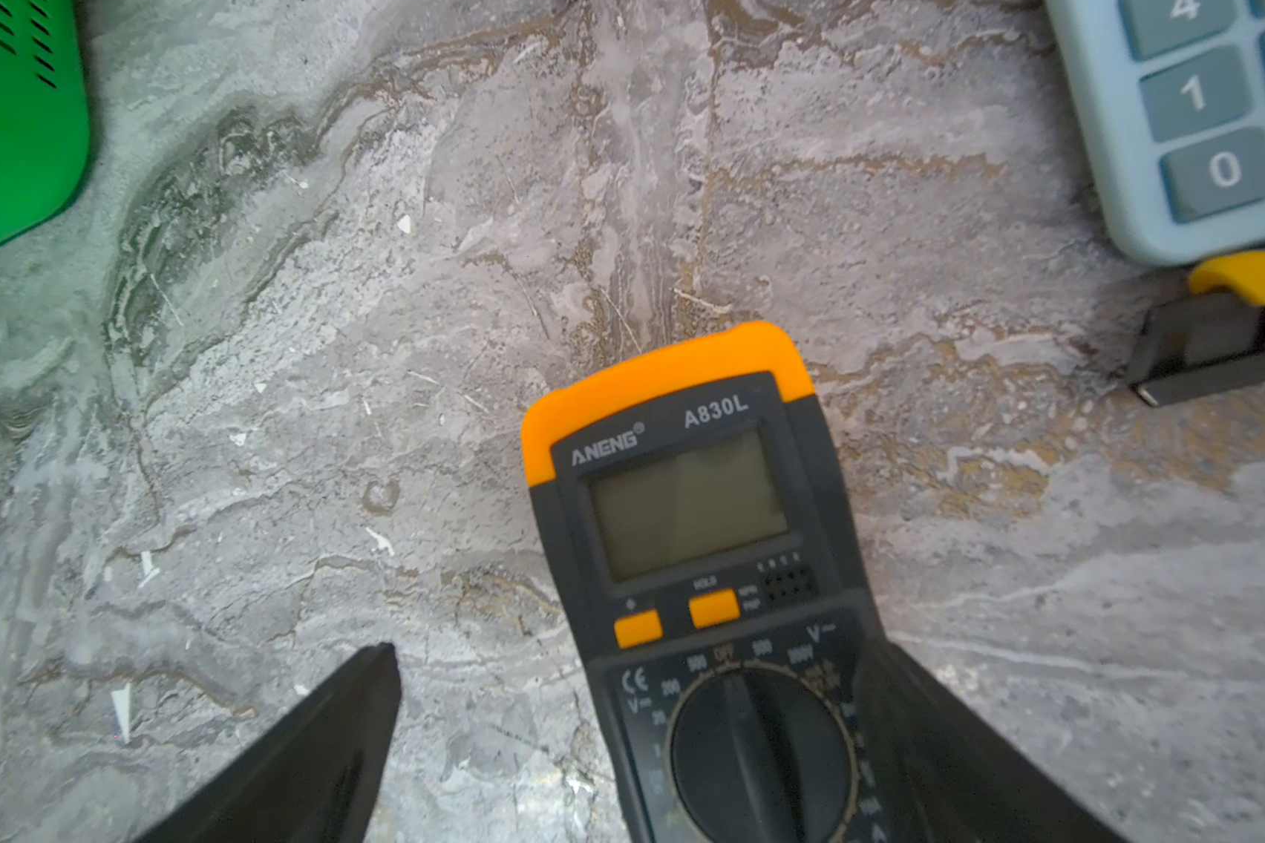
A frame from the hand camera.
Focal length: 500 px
how long is the grey display at pixel (687, 507) actually, not in the image
about 41 mm
What's the distance to the grey display at pixel (687, 507) from the camera position?
about 114 mm
